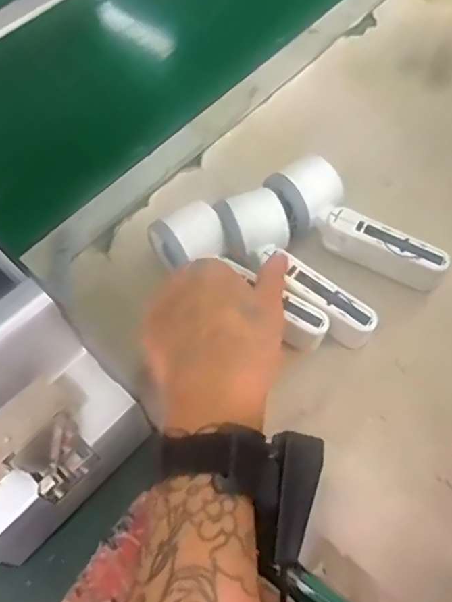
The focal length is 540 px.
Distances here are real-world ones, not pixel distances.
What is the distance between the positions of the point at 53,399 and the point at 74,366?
0.025 metres

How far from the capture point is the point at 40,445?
0.324 meters

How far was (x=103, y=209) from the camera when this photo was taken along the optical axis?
49.6 centimetres

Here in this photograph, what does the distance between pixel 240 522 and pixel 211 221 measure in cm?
24.1

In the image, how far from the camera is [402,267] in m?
0.461

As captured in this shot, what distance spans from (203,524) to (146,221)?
11.99 inches

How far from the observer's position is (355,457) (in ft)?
1.289

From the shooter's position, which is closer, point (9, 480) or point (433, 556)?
point (9, 480)

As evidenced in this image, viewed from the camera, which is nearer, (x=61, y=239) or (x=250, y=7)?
(x=61, y=239)

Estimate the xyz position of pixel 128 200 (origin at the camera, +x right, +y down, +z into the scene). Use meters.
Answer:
(-0.094, -0.097, 0.508)

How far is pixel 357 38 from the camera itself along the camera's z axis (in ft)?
1.987

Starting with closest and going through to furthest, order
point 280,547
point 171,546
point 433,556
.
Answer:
1. point 171,546
2. point 280,547
3. point 433,556

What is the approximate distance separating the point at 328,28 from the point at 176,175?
0.897 feet

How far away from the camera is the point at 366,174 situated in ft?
1.734

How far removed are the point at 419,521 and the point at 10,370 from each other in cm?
28.6

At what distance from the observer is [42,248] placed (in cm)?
47.6

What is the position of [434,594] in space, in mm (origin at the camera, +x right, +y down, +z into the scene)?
(132, 185, 356)

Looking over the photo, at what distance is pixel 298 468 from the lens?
31.8 cm

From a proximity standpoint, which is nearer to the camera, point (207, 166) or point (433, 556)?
point (433, 556)

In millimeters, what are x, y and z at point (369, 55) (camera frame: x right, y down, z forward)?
(162, -278, 588)

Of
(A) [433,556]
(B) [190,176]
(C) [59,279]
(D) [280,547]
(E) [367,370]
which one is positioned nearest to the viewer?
(D) [280,547]

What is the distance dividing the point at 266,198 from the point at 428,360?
18.2 cm

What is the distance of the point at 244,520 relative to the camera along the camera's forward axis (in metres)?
0.275
